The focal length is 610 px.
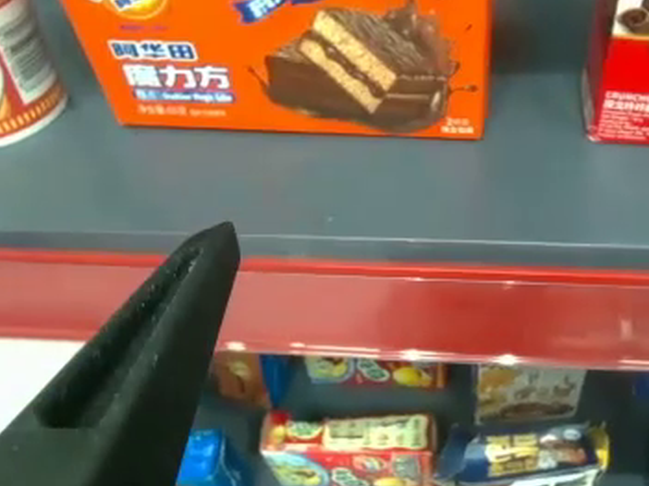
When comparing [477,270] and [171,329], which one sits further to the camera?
[477,270]

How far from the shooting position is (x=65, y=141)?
30.2cm

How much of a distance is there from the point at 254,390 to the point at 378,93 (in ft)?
1.434

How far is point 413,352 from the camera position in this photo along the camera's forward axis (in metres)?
0.215

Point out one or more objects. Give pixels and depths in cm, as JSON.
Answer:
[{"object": "orange box", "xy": [278, 34], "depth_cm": 25.1}]

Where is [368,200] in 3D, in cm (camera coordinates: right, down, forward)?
(1.8, -1.7, 24.3)

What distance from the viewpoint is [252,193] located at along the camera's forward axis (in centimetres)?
25.6

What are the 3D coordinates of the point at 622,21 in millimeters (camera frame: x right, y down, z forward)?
(108, -81, 210)

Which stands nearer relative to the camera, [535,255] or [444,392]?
[535,255]

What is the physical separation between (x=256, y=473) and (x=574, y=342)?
454mm

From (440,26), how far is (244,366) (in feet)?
1.480

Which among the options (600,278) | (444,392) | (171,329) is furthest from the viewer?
(444,392)

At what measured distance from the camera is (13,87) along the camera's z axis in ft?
0.972

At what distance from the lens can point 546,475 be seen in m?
0.399

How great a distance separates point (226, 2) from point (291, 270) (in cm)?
10.7

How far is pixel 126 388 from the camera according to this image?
3.31 inches

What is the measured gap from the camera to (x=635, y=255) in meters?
0.206

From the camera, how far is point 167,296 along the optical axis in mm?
104
